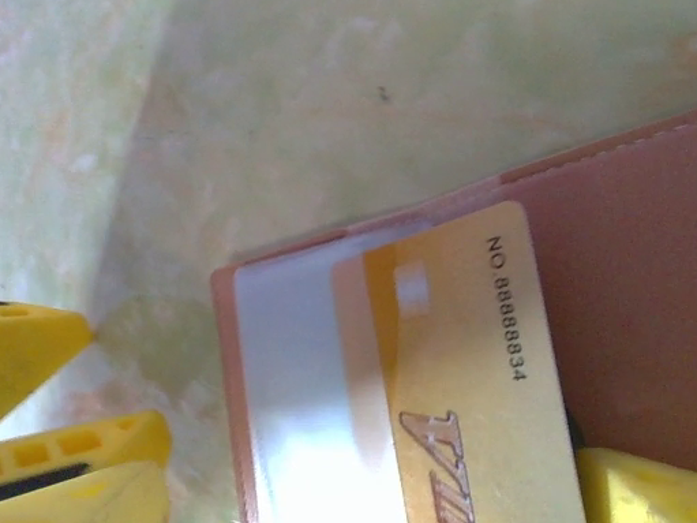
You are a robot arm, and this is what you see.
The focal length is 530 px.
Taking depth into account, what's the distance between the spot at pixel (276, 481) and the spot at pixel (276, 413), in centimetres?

About 1.8 cm.

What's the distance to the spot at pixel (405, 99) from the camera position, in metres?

About 0.129 m.

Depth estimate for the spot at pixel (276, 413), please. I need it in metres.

About 0.134 m.

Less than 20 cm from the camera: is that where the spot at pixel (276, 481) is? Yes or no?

Yes.

